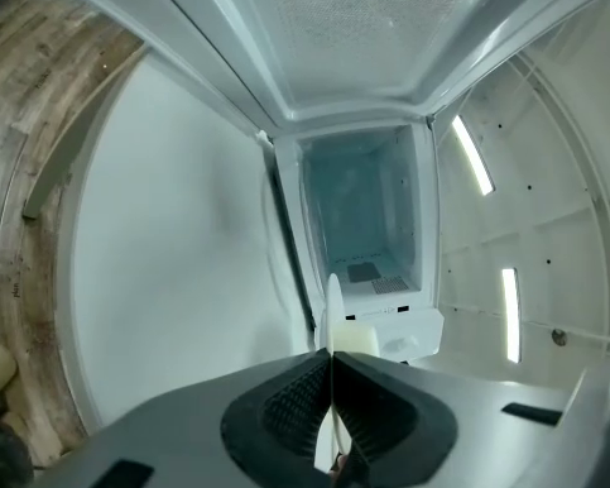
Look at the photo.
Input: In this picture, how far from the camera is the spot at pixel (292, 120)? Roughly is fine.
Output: Depth: 223 mm.
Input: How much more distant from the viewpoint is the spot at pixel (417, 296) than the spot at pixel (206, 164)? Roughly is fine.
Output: Depth difference is 153 mm.
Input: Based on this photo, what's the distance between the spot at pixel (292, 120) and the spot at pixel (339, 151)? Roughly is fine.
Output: Best guess: 249 mm.
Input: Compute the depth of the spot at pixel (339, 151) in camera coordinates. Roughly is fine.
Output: I'd say 440 mm.
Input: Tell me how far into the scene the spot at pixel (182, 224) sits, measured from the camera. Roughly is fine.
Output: The depth is 113 mm.
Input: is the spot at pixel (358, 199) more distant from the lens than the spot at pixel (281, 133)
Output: yes
